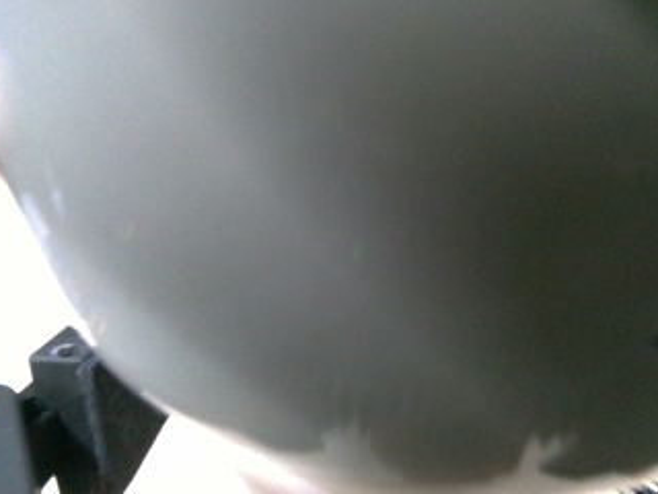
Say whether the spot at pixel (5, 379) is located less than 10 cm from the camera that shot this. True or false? false
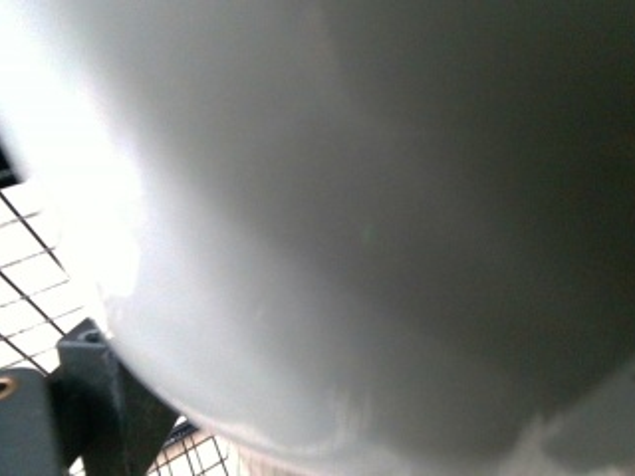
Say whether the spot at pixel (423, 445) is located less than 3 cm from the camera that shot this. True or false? false
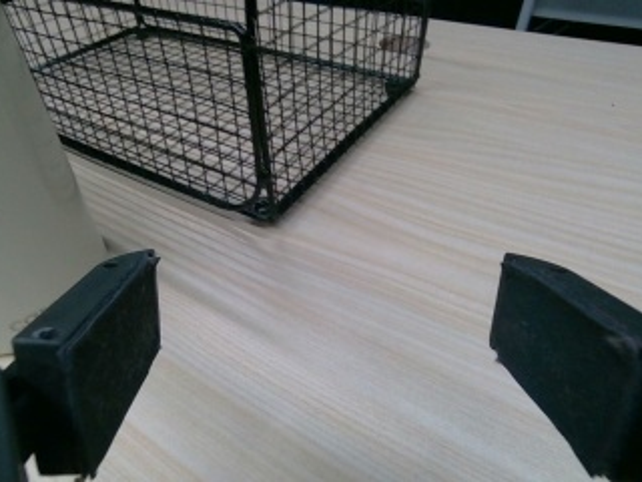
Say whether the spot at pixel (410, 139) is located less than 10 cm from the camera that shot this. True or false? false
